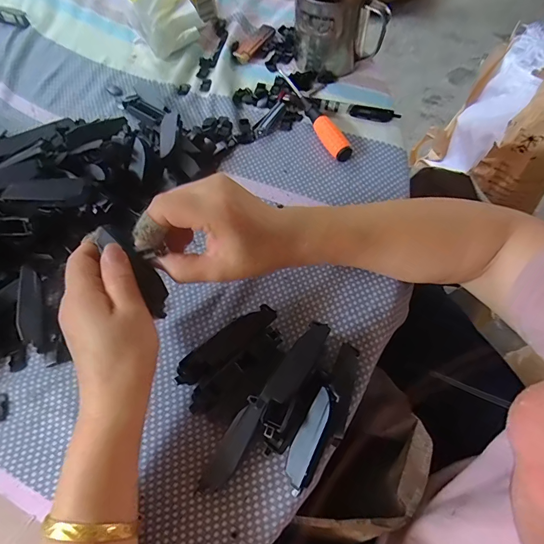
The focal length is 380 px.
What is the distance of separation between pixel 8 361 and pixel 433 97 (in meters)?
1.919

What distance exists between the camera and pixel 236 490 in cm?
26.9

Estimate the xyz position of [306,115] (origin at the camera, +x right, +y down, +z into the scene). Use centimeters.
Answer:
(4.0, -18.1, 43.8)

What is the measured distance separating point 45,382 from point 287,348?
0.199 m

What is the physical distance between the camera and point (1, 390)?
0.306 meters

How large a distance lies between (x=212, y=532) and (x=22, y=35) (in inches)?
27.37

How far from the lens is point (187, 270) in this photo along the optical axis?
263 millimetres

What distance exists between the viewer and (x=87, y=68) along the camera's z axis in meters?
0.520

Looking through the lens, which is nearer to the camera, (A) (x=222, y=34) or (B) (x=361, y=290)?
(B) (x=361, y=290)

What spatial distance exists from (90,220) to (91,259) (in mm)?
101

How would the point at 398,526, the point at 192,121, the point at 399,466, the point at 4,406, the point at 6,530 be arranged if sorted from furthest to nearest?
the point at 192,121 → the point at 399,466 → the point at 398,526 → the point at 4,406 → the point at 6,530

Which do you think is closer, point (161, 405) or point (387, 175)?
point (161, 405)

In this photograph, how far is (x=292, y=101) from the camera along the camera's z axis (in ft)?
1.494

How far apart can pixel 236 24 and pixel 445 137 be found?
0.779 meters

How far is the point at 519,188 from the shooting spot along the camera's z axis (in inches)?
34.00

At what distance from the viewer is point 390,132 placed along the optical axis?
16.85 inches

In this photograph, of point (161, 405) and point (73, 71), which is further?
point (73, 71)

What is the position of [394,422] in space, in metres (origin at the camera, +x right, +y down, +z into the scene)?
(0.154, 0.190, 0.477)

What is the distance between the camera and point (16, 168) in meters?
0.328

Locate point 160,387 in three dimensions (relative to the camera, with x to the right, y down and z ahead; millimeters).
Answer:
(-90, 93, 306)

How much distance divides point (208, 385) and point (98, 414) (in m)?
0.081

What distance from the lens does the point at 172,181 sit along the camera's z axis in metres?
0.391

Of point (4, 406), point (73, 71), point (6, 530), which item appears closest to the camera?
point (6, 530)
